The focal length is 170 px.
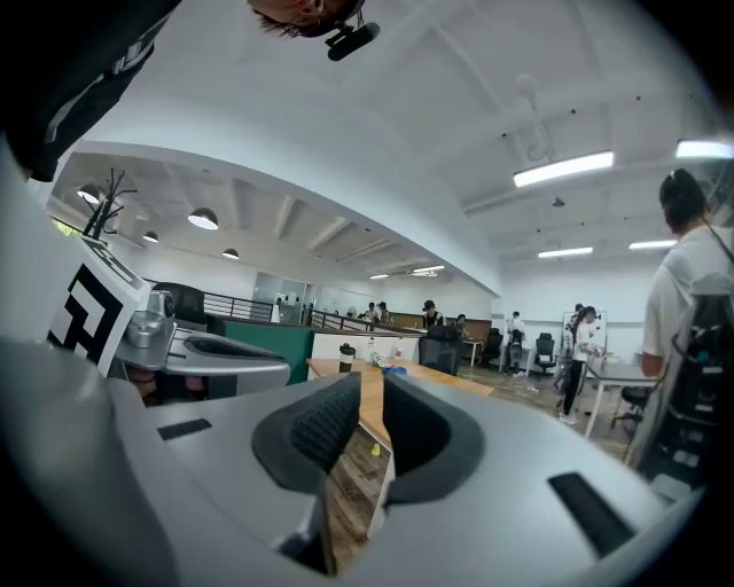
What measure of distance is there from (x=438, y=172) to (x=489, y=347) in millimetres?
4698

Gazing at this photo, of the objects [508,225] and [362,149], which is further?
[508,225]

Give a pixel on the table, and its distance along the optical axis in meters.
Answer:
(431,374), 1.285 meters

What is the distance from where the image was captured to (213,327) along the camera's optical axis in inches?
29.92

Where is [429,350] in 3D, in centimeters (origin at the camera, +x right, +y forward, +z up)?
(67.7, 185.2, -70.8)

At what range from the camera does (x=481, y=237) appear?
3.522m

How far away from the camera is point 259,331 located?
40.03 inches

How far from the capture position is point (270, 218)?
169.51 inches

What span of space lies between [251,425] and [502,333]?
569.7 centimetres

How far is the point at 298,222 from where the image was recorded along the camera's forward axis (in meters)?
4.618

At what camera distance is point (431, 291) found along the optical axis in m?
6.036

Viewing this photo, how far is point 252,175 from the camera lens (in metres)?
1.125

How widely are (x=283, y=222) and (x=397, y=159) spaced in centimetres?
376.4

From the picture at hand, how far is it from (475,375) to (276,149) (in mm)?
5282

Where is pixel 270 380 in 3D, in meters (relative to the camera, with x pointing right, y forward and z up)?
(-0.080, 0.117, -0.073)

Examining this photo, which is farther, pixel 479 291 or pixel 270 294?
pixel 270 294

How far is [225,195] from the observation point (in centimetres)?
311.0
